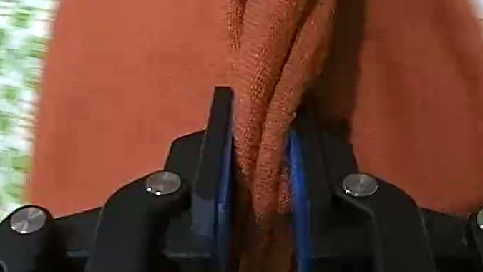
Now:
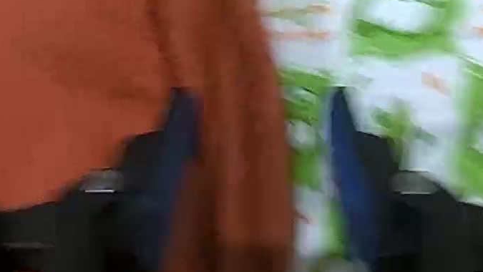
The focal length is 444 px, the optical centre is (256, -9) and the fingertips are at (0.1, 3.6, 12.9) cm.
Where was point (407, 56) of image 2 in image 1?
out of view
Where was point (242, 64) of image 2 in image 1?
[459, 76]
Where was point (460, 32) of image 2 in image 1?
out of view
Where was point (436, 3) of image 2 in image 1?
out of view
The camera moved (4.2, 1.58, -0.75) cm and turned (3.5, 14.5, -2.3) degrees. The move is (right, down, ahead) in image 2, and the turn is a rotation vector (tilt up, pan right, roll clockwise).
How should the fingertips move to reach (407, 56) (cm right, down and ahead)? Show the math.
In image 1: out of view, so can't triangulate
Depth ≈ 14.4 cm
Right of the camera ≈ 5.1 cm
Down from the camera ≈ 2.2 cm
From the fingertips = (right, down, depth) − fingertips = (5.1, 2.2, 14.4) − (0.1, 3.6, 12.9) = (5.0, -1.4, 1.5) cm
Is that point where the fingertips would close? no
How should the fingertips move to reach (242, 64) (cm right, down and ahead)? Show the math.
In image 1: (459, 76)
Lens distortion: too large to triangulate
Depth ≈ 15.8 cm
Right of the camera = (x − centre x) × depth ÷ focal length = (242 − 256) × 15.8 ÷ 444 = -0.5 cm
Down from the camera = (y − centre y) × depth ÷ focal length = (64 − (-9)) × 15.8 ÷ 444 = 2.6 cm
From the fingertips = (right, down, depth) − fingertips = (-0.5, 2.6, 15.8) − (0.1, 3.6, 12.9) = (-0.6, -1.0, 2.9) cm
Is that point where the fingertips would close? no
